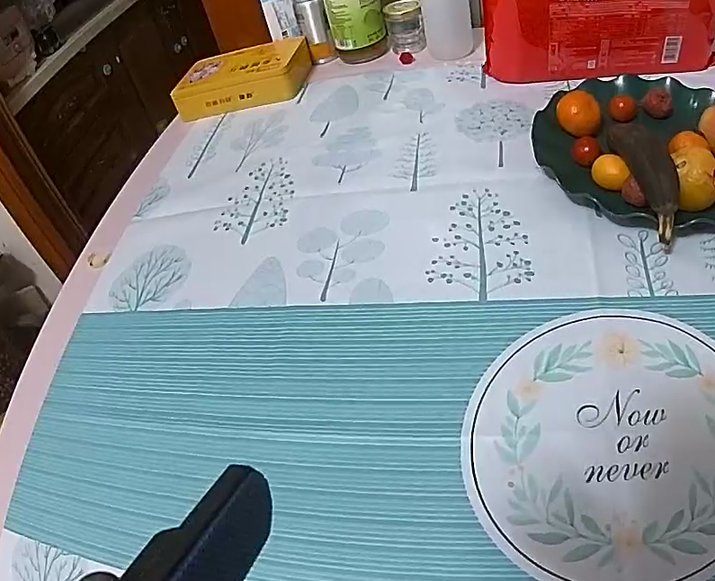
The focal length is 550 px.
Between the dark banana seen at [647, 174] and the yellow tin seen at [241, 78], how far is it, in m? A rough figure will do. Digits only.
0.52
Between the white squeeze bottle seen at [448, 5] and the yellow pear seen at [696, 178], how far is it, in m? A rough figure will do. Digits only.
0.40
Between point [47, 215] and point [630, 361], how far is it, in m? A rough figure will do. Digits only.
1.37
